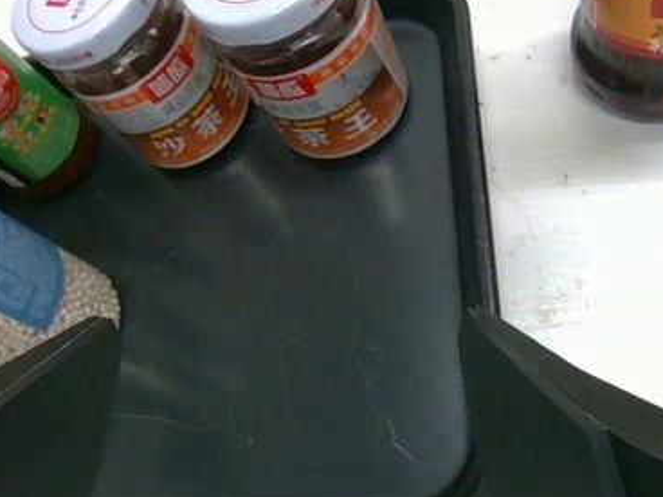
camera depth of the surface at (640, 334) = 24.3 centimetres
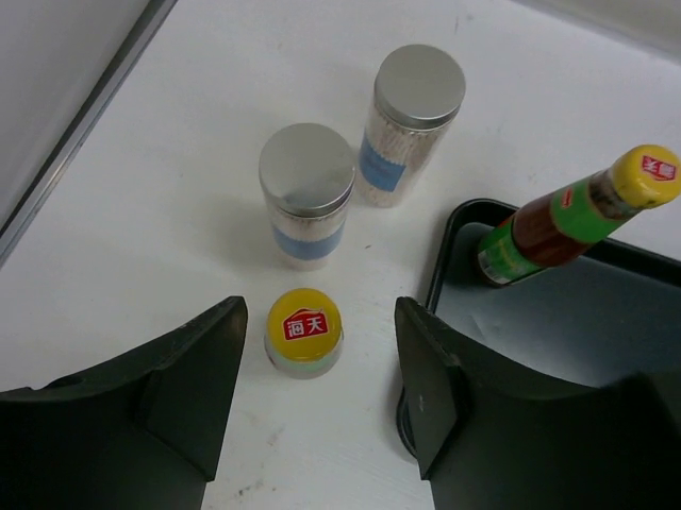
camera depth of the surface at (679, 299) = 39.6 centimetres
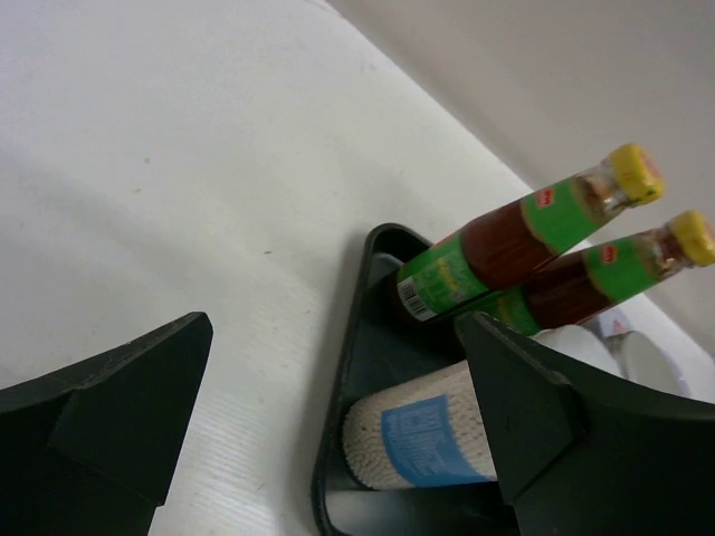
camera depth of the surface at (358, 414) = 26.4 centimetres
